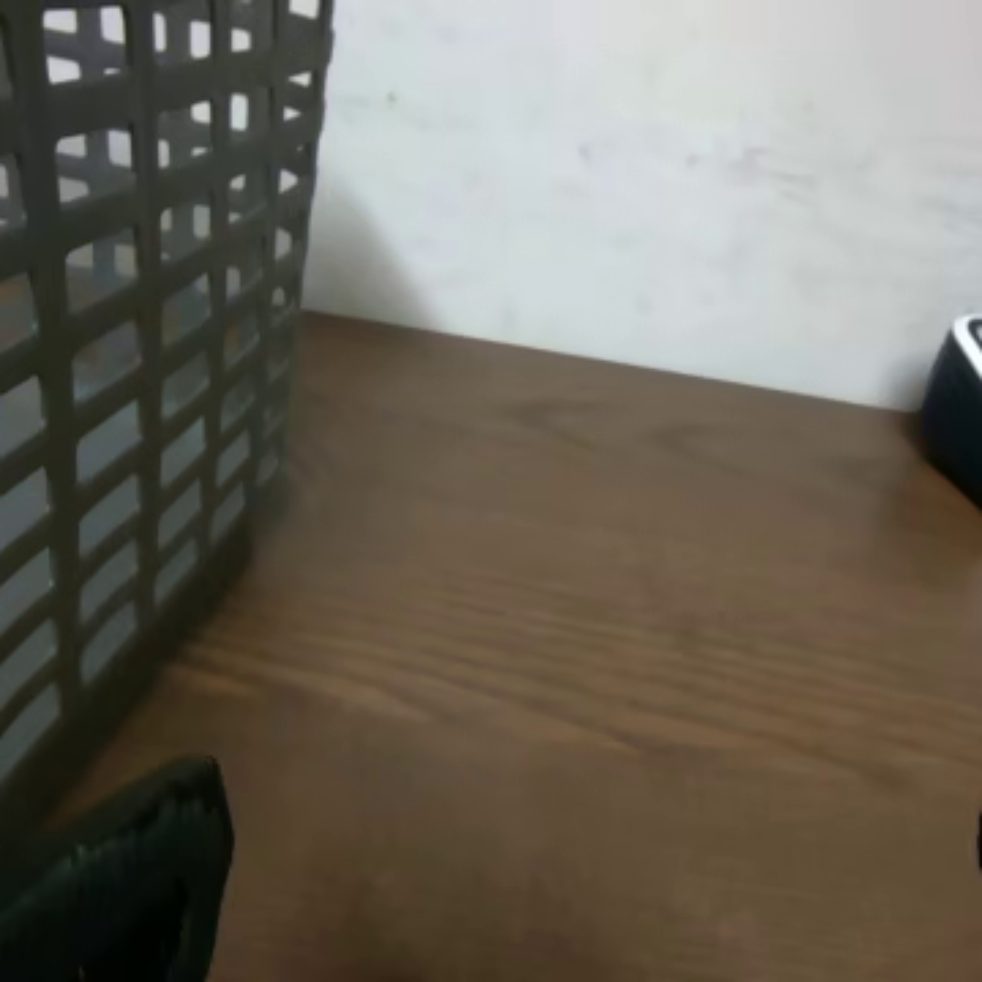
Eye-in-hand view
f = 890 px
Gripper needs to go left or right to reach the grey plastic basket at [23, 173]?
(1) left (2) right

1

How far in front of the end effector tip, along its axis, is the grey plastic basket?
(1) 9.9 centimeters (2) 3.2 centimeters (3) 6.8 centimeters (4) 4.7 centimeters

1

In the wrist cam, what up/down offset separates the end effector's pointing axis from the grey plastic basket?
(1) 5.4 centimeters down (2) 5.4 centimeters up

2

